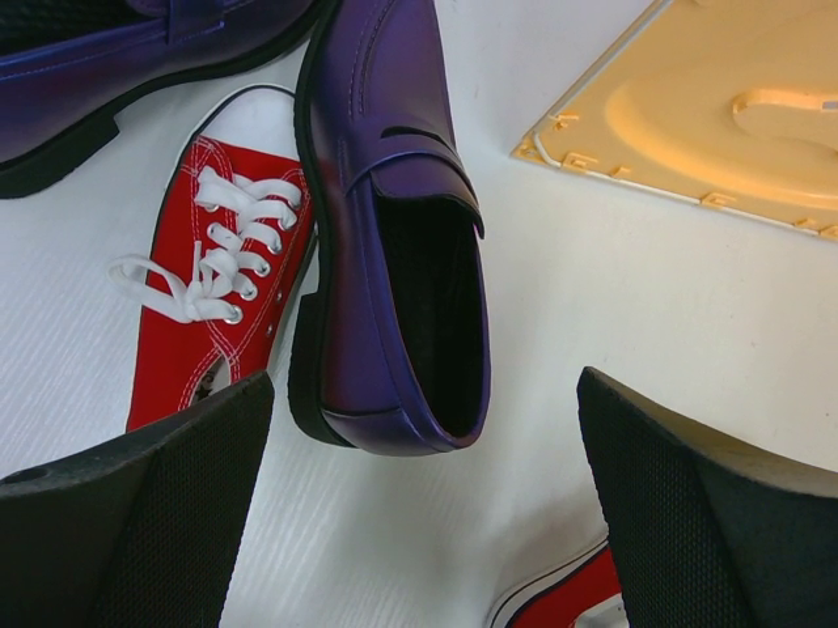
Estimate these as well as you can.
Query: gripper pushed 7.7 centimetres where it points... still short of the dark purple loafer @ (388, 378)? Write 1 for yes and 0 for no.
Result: 0
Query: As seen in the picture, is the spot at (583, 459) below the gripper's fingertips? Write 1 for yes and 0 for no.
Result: 1.
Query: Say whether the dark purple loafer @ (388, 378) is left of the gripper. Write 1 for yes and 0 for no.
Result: 1
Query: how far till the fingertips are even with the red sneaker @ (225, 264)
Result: Estimated 9.1 centimetres.
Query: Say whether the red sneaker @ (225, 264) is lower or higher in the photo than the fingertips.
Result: The red sneaker @ (225, 264) is higher in the photo.
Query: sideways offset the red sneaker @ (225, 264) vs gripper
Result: Close to 9.2 centimetres to the left.
